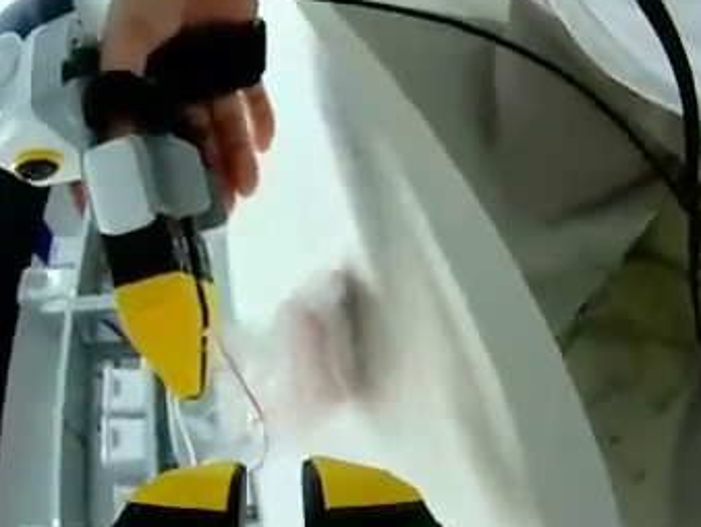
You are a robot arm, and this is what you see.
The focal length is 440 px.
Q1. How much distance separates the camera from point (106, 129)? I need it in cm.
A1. 14.5

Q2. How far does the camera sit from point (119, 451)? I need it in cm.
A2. 195.5

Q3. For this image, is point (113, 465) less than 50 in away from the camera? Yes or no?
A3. No.

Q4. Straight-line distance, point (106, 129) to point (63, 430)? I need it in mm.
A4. 2585

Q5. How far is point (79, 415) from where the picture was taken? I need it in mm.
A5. 2307

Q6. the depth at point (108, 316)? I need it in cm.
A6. 295.1

